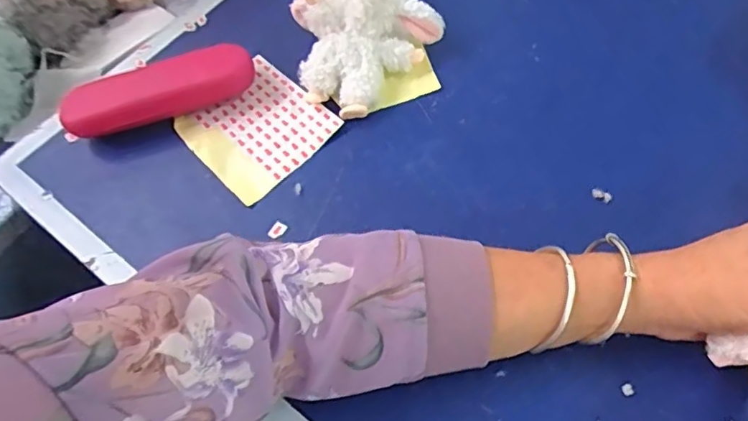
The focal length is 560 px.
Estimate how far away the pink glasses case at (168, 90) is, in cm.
46.2
